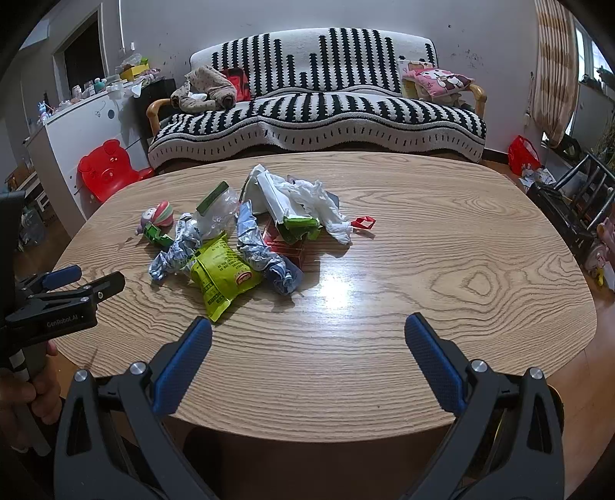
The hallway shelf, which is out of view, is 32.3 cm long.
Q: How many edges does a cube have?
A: A cube has 12 edges.
Q: What's the 3D distance the surface at (469,158) to the surface at (192,422) in inches? Leave out the unit.
A: 50.0
Q: How far would I have to move to get from the surface at (395,165) to the yellow-green snack bag at (221,271) in a straight line in inches? Leave out the unit.
A: 16.2
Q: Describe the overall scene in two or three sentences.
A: A wooden table with rounded edges fills the middle of a room, with a pile of crumpled wrappers and packaging on its left side. Dark gripper parts with blue pads reach in from the edges of the view. Behind the table are a seat with a black and white cover, a red chair and a curtained window.
Q: Estimate how far the surface at (275,50) lies from the red scrap at (363,222) in the physical scene. Answer in inches. Leave out the unit.
A: 54.6
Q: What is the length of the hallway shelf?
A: The hallway shelf is 32.3 cm long.
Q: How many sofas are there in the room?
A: One sofa
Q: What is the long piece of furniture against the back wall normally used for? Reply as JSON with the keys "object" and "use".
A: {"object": "sofa", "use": "sitting or lounging"}
